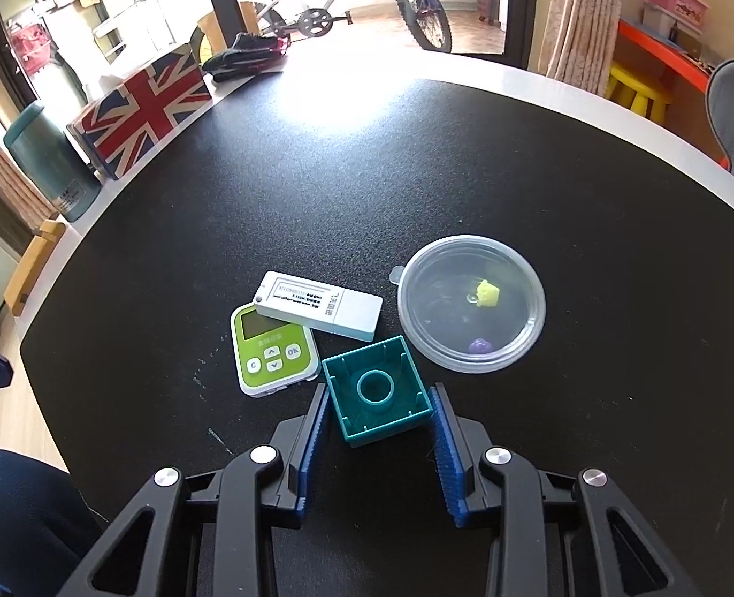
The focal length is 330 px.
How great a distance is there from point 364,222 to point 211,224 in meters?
0.108

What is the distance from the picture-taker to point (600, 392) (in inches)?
4.61

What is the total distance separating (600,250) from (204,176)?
292 mm

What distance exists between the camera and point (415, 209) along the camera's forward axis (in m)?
0.182

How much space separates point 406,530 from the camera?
10.4 cm

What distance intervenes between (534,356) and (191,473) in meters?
0.169

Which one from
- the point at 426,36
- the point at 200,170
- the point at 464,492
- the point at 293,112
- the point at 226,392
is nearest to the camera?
the point at 464,492

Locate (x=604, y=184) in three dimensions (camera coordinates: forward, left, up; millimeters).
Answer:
(178, -167, 83)

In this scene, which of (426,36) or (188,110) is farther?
(426,36)

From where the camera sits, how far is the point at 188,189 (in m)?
0.233

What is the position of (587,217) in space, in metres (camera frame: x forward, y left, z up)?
(0.165, -0.135, 0.052)

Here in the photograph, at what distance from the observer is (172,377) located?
0.151 meters

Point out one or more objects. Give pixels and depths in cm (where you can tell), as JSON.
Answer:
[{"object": "clear round lid", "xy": [471, 303]}, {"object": "black table", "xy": [618, 448], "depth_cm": 10.3}, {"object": "green-and-white timer", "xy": [272, 354], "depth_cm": 14.1}, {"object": "Union Jack tissue box", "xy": [143, 111], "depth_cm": 26.6}, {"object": "teal hollow block", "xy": [376, 392], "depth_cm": 11.4}, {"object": "teal canister", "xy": [50, 164]}]

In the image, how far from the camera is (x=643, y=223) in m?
0.158

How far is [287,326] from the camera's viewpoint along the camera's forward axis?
0.483 ft

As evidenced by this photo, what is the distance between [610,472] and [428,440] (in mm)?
86

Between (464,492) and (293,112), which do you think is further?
(293,112)

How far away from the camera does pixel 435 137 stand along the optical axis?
8.52 inches
